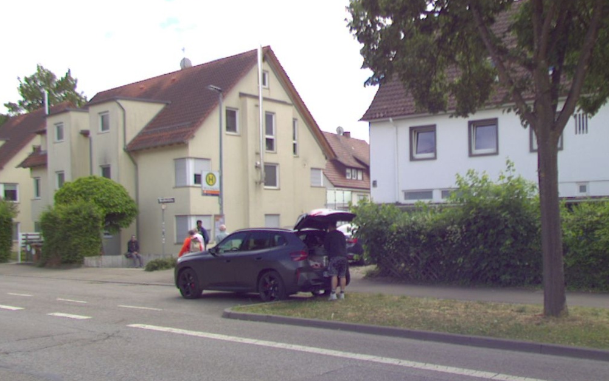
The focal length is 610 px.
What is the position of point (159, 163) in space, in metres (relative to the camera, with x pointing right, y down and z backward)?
(-7.39, -1.33, -32.51)

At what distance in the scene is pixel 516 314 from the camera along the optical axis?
32.4 feet

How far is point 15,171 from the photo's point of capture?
46822mm

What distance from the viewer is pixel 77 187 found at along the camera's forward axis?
29922 mm

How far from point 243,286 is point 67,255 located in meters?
17.2

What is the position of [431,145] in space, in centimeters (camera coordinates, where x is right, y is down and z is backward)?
(589, -204, -2767)

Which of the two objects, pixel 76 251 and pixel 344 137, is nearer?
pixel 76 251

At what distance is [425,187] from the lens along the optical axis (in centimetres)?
2543

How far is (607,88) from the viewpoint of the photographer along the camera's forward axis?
1035cm

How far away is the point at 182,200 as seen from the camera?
31106mm

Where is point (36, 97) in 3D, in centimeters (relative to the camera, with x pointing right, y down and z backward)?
(-2409, -812, -5864)

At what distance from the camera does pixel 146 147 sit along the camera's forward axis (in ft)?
107

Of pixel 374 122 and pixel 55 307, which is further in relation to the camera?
pixel 374 122

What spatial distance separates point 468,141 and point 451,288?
1130 cm

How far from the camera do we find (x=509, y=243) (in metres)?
13.3

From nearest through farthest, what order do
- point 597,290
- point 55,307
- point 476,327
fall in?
1. point 476,327
2. point 597,290
3. point 55,307

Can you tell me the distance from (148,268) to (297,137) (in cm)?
1506

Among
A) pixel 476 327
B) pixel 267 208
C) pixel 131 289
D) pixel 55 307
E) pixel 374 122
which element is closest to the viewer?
pixel 476 327

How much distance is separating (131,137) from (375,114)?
14187 millimetres

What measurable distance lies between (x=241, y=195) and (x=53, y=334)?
22.8 metres

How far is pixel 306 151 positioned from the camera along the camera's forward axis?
3697 centimetres

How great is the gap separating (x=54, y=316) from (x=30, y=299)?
16.4ft
